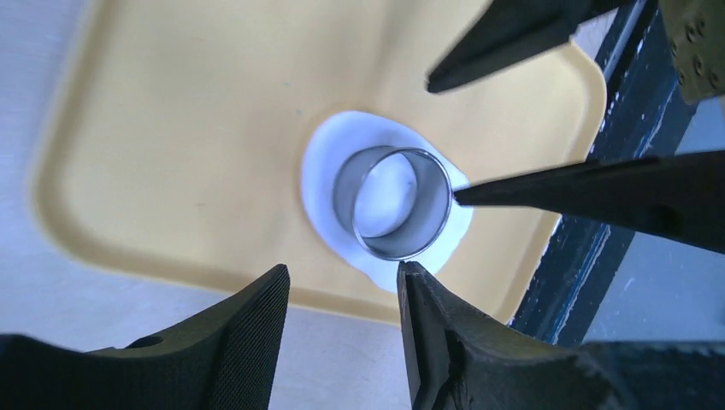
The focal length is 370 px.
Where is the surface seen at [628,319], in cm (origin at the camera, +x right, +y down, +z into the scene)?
(28.0, 12.0, 39.1)

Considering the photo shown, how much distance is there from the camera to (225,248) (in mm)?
191

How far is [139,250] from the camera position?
174 millimetres

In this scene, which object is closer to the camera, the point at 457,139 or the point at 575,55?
the point at 457,139

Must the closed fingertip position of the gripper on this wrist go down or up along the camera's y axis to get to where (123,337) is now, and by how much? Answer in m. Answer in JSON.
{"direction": "down", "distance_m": 0.041}

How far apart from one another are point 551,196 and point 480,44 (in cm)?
5.3

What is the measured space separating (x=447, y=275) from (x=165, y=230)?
0.182 meters

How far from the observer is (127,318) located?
0.180 meters

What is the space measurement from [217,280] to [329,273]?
6.3 centimetres

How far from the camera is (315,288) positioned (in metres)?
0.220

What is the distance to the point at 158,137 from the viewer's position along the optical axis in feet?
0.542

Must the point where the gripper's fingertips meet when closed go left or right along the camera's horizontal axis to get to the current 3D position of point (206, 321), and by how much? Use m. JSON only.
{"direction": "left", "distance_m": 0.031}

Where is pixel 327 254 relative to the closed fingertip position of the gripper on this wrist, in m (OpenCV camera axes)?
(-0.017, 0.004, 0.070)

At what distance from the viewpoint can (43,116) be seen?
0.482 ft

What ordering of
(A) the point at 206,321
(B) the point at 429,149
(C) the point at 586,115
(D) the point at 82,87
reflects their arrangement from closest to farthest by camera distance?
(A) the point at 206,321, (D) the point at 82,87, (B) the point at 429,149, (C) the point at 586,115

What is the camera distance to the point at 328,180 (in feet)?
0.668

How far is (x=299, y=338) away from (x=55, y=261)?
0.426ft

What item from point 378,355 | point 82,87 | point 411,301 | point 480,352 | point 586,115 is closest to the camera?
point 480,352

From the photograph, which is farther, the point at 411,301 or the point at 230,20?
the point at 230,20

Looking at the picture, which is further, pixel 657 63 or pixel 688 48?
pixel 657 63

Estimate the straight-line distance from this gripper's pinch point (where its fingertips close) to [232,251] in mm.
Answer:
78

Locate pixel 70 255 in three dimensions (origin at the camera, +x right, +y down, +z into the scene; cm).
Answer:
(-13.3, 2.1, 16.2)

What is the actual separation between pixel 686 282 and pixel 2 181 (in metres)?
0.601

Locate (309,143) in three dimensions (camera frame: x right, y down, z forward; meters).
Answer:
(-0.032, -0.035, 0.196)

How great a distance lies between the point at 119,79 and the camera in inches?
6.06

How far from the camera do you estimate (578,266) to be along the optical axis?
12.95 inches

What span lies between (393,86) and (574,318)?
28.4 cm
